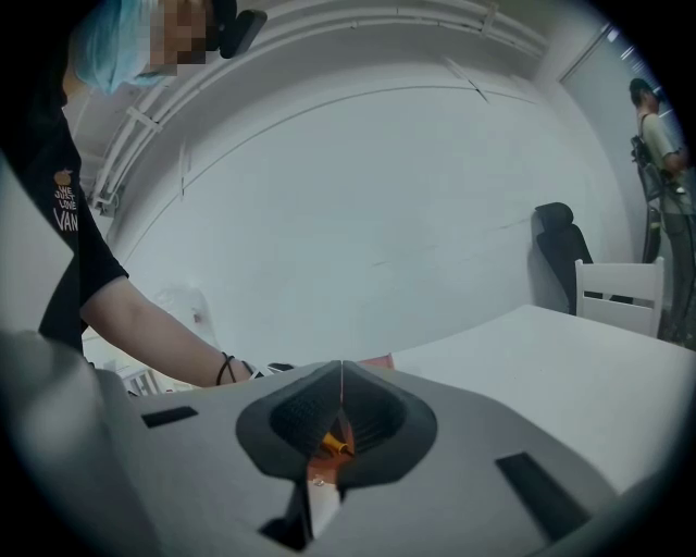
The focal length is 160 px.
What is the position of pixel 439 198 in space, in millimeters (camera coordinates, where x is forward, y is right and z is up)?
(690, 450, 389)

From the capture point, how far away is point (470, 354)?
0.360 m

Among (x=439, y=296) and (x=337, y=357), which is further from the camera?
(x=337, y=357)

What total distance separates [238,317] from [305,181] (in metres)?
0.844

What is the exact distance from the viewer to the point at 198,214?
0.867 meters

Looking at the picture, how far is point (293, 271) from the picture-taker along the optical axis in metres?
0.790

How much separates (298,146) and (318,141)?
0.116 metres

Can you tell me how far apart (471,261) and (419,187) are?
439 mm

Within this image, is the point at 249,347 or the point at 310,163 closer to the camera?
the point at 310,163

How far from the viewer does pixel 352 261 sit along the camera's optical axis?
753mm

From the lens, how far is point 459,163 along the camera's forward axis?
26.16 inches

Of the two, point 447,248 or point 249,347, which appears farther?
point 249,347

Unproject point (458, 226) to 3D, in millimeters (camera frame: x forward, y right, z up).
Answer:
(685, 535, 249)

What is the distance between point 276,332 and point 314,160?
94.1cm

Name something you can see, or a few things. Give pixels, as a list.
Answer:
- white slatted chair (620, 295)

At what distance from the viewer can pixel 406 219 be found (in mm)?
716

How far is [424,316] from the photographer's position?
72.0 cm

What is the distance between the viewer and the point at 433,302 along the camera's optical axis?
2.340 feet
